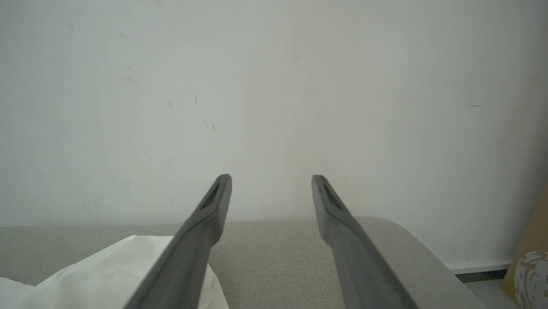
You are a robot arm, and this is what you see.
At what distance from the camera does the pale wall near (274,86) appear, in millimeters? about 481 mm
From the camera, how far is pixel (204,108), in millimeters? about 499 mm
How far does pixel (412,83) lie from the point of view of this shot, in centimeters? about 47.7 cm
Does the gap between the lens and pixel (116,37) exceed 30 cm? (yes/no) yes
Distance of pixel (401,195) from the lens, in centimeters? about 56.5 cm
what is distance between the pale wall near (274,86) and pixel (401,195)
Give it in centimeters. about 44.5 cm
